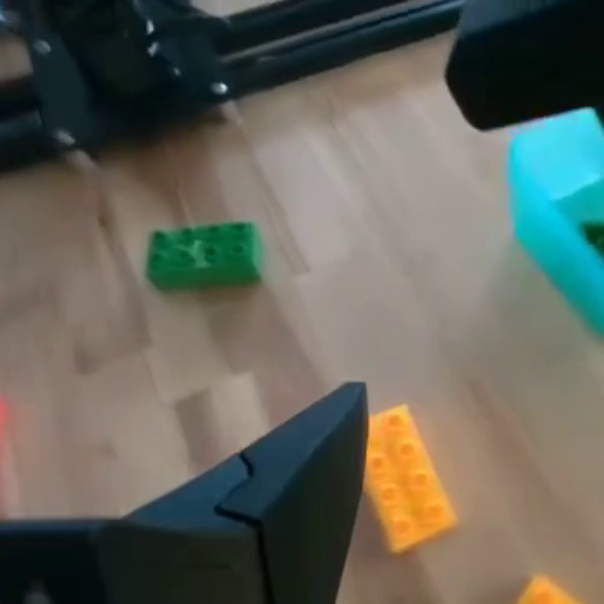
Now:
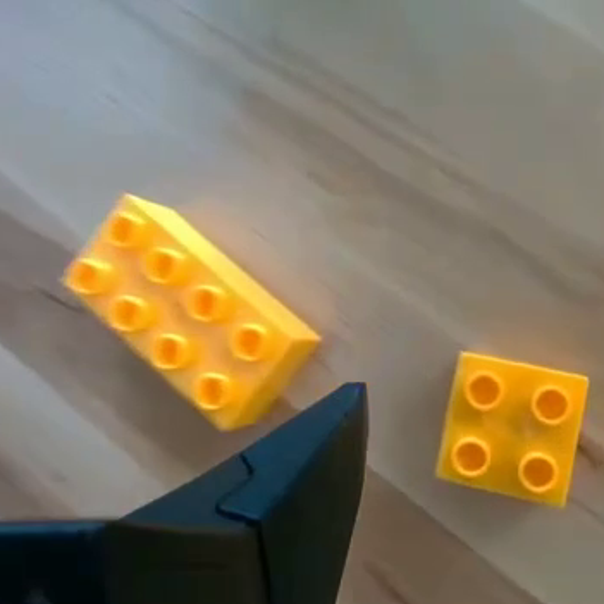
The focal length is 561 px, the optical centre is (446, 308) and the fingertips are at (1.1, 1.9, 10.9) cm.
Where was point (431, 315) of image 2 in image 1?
[519, 545]
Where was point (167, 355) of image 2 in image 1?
[387, 496]
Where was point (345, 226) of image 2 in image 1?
[495, 474]
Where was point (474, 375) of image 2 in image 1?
[538, 591]
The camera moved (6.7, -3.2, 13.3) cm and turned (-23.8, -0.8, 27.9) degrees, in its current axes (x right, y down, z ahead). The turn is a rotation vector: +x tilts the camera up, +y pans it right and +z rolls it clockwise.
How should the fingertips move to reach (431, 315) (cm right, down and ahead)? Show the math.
Same point in image 1: (519, 545)
Lens distortion: small
With the camera's turn undone = (519, 545) rotated by (23.8, 0.8, -27.9) degrees = (564, 250)
Parallax in x = 564 - 431 = 133 px
Pixels from centre = 564 - 446 = 118 px
Depth = (focal length * move right - pixels from centre * move ahead) / parallax = (561 * 6.7 - 118 * 13.3) / 133 = (3758.7 - 1569.4) / 133 = 2189.3 / 133 = 16.5 cm
Right of the camera = (x - centre x) * depth / focal length = (431 - 446) * 16.5 / 561 = -0.4 cm
Down from the camera = (y - centre y) * depth / focal length = (315 - 308) * 16.5 / 561 = 0.2 cm
From the fingertips = (right, down, depth) - fingertips = (-0.4, 0.2, 16.5) - (1.1, 1.9, 10.9) = (-1.5, -1.7, 5.6) cm
Between the fingers? no
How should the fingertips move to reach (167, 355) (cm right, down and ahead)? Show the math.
Same point in image 1: (387, 496)
Lens distortion: small
With the camera's turn undone = (387, 496) rotated by (23.8, 0.8, -27.9) degrees = (433, 268)
Parallax in x = 433 - 167 = 266 px
Pixels from centre = 433 - 446 = -13 px
Depth = (focal length * move right - pixels from centre * move ahead) / parallax = (561 * 6.7 - (-13) * 13.3) / 266 = (3758.7 - (-172.9)) / 266 = 3931.6 / 266 = 14.8 cm
Right of the camera = (x - centre x) * depth / focal length = (167 - 446) * 14.8 / 561 = -7.4 cm
Down from the camera = (y - centre y) * depth / focal length = (355 - 308) * 14.8 / 561 = 1.2 cm
From the fingertips = (right, down, depth) - fingertips = (-7.4, 1.2, 14.8) - (1.1, 1.9, 10.9) = (-8.5, -0.7, 3.9) cm
Between the fingers? no
